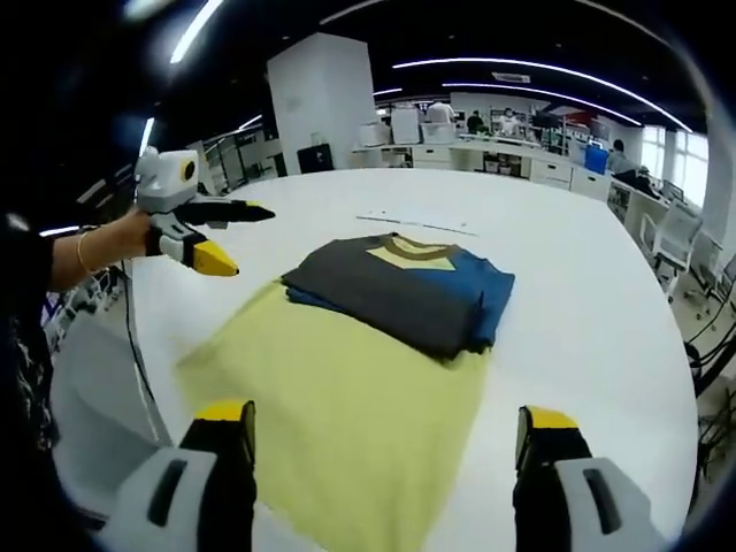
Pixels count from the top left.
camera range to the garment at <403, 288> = 12.8in
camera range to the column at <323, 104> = 83.6in
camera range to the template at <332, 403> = 8.3in
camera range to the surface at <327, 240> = 19.4in
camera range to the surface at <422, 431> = 7.1in
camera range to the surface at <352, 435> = 7.2in
